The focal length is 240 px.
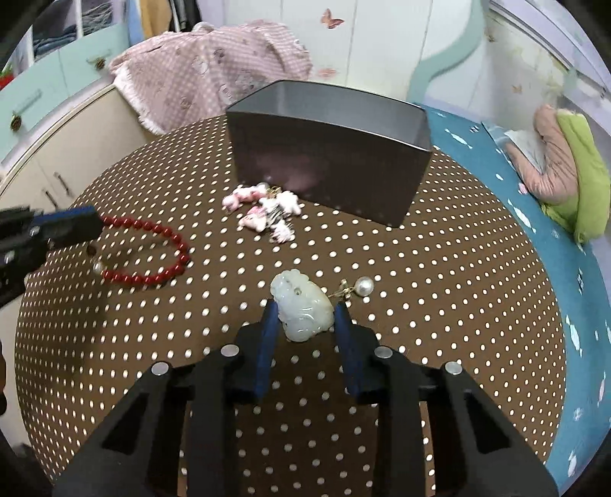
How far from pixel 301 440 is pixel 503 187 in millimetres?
1085

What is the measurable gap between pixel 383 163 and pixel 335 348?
11.1 centimetres

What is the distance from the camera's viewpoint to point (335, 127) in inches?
4.93

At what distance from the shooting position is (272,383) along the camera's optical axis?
4.16 inches

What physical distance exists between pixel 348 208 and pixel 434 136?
1013mm

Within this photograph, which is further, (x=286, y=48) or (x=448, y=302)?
(x=286, y=48)

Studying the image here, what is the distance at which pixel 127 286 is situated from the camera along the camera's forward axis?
132 millimetres

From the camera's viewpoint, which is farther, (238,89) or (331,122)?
(238,89)

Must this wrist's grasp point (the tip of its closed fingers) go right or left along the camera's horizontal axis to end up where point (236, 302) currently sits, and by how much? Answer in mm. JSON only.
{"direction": "left", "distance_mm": 41}

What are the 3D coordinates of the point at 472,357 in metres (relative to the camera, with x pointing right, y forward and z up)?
(0.106, 0.110, -0.069)

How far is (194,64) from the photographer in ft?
1.66

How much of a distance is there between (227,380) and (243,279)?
0.267 ft

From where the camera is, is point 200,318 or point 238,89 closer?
point 200,318

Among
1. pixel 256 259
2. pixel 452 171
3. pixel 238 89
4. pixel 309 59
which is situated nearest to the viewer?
pixel 256 259

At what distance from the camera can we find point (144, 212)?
0.17 meters

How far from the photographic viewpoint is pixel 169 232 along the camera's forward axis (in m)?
0.15

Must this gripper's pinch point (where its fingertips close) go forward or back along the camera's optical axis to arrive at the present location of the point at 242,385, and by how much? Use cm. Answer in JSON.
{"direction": "back", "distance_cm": 6.5}

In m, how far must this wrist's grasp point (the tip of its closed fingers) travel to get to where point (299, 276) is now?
0.02

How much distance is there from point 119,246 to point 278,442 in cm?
18.4

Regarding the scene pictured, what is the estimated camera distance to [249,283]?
0.458 ft

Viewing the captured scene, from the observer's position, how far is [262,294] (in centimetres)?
13.6

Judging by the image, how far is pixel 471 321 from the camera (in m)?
0.12

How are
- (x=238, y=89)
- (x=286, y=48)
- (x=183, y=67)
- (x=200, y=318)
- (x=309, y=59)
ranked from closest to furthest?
1. (x=200, y=318)
2. (x=183, y=67)
3. (x=238, y=89)
4. (x=286, y=48)
5. (x=309, y=59)

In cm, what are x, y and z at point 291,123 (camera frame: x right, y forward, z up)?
(-0.8, 13.3, 7.9)

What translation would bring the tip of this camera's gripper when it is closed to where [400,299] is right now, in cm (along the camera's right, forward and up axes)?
(5.7, 0.6, 0.5)

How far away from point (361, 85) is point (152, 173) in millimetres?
1362

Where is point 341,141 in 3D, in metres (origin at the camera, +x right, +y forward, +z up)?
(0.022, 0.131, 0.065)
